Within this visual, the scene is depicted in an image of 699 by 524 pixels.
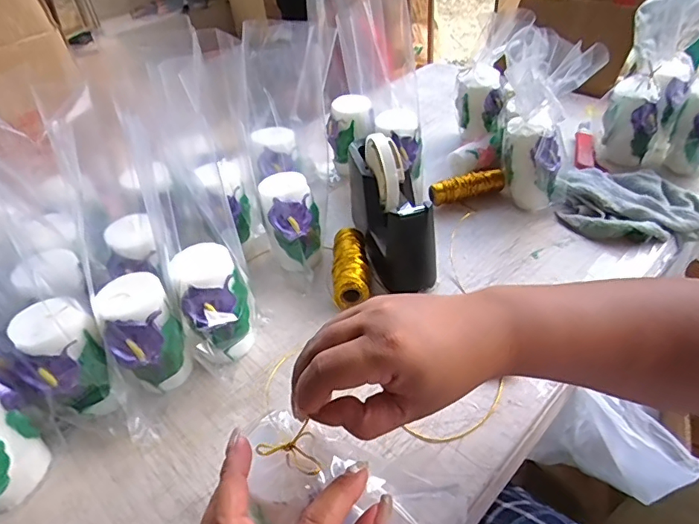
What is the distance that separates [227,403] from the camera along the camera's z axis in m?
0.454

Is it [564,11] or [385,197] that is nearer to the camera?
[385,197]

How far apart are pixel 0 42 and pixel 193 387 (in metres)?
0.460

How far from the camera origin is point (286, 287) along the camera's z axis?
0.570m

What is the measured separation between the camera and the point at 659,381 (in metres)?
0.302

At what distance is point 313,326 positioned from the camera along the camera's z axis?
20.18 inches

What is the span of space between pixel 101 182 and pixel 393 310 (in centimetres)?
45.5

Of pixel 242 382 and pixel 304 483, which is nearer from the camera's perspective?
pixel 304 483

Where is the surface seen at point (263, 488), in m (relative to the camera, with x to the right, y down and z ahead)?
(-0.048, 0.128, 0.282)

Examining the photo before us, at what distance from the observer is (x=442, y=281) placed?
542mm

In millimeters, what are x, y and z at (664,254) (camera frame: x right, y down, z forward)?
(362, -8, 552)

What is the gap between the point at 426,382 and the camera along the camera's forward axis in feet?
0.827

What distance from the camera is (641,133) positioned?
2.093 ft

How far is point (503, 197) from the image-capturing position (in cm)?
66.7

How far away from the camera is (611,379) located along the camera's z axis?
30.4 cm

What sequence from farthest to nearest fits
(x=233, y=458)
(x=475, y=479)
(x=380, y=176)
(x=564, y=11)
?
(x=564, y=11) > (x=380, y=176) > (x=475, y=479) > (x=233, y=458)

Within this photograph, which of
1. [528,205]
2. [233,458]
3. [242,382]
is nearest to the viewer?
[233,458]

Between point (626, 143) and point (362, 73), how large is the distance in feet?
1.218

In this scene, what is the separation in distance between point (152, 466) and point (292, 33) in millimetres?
441

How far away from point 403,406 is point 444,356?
0.123 ft

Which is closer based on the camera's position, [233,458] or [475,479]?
[233,458]

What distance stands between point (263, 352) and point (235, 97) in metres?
0.282

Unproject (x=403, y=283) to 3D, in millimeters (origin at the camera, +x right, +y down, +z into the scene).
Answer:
(58, 23, 526)
